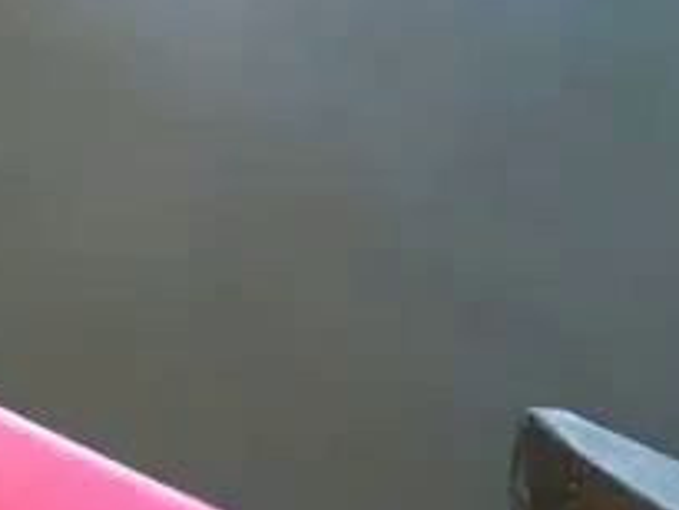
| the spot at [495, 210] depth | 12.1 in |
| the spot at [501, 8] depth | 13.3 in |
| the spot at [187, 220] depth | 10.9 in |
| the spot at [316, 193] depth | 11.5 in |
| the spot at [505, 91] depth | 12.8 in |
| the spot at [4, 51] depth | 11.1 in |
